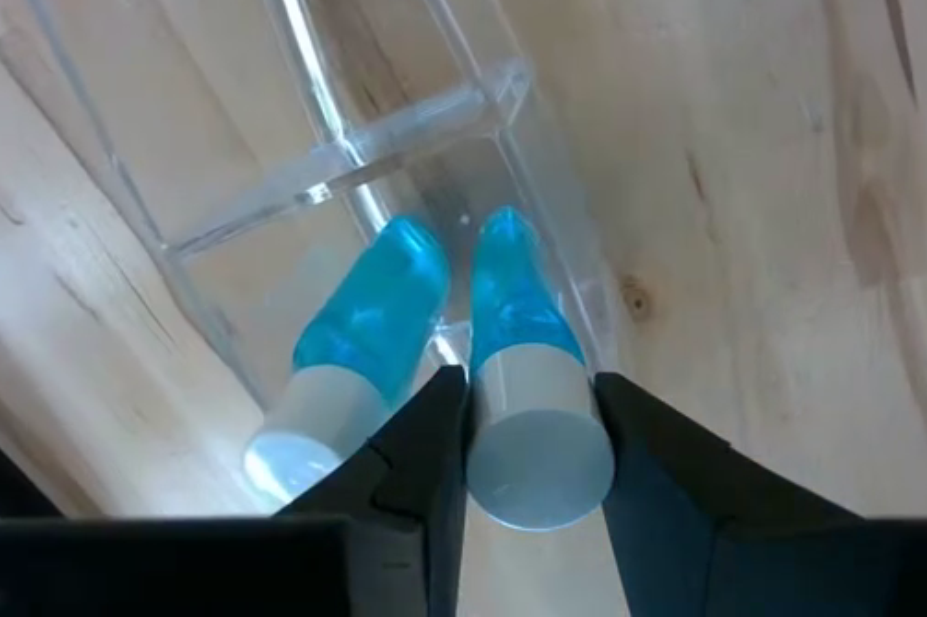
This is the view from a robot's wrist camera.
(1) What's farther from the viewpoint: the white cap seen at (540, 452) or the blue bottle seen at (365, 337)? Format: JSON
Solution: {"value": "blue bottle"}
